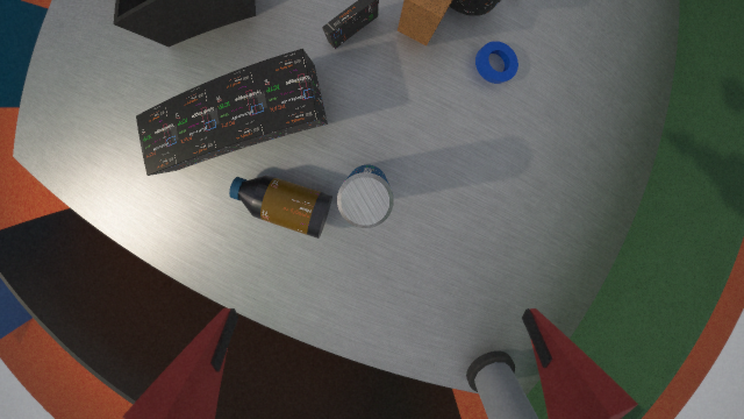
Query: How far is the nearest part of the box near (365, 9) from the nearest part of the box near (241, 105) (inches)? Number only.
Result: 1.4
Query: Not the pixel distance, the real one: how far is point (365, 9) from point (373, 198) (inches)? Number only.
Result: 9.2
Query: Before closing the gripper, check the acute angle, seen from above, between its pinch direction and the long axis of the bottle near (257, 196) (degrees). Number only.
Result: 17
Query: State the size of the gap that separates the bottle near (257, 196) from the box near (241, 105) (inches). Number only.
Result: 1.5
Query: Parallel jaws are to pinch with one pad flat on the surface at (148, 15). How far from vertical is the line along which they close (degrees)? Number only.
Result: 90
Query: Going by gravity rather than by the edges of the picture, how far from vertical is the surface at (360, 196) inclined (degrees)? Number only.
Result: 90
